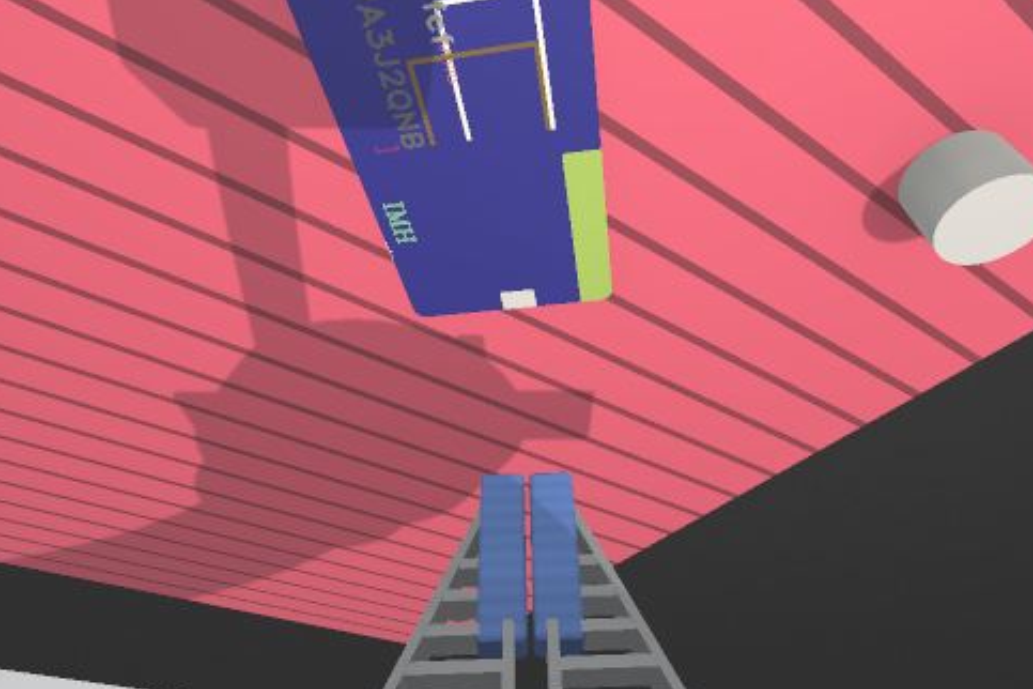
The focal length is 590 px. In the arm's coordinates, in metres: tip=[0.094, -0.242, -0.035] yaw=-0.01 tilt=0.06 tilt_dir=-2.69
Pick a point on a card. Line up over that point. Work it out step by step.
Card: at (467, 105)
Going straight down, the gripper lands at: (533, 275)
Error right in the image ≈ -0.013 m
Error up in the image ≈ 0.044 m
Image right, in the arm's axes = (cos(yaw), sin(yaw)) = (cos(-0.01), sin(-0.01)) = (1.000, -0.010)
Image up, in the arm's axes = (-sin(yaw), cos(yaw)) = (0.010, 1.000)
Move = error right × image right + error up × image up = -0.013 × (1.000, -0.010) + 0.044 × (0.010, 1.000) = (-0.013, 0.044) m
New position = tip + move = (0.094, -0.242) + (-0.013, 0.044) = (0.081, -0.198) m
Length of the move = √((-0.013)² + 0.044²) = 0.046 m
Lined up before moving (within 0.02 m)? 0.046 ≥ 0.02, so no
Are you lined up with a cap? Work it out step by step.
Cap: at (976, 197)
Going straight down, the gripper lands at: (533, 275)
Error right in the image ≈ 0.086 m
Error up in the image ≈ 0.034 m
Image right, in the arm's axes = (cos(yaw), sin(yaw)) = (cos(-0.01), sin(-0.01)) = (1.000, -0.010)
Image up, in the arm's axes = (-sin(yaw), cos(yaw)) = (0.010, 1.000)
Move = error right × image right + error up × image up = 0.086 × (1.000, -0.010) + 0.034 × (0.010, 1.000) = (0.086, 0.033) m
New position = tip + move = (0.094, -0.242) + (0.086, 0.033) = (0.180, -0.209) m
Length of the move = √(0.086² + 0.033²) = 0.092 m
Lined up (within 0.02 m)? 0.092 ≥ 0.02, so no
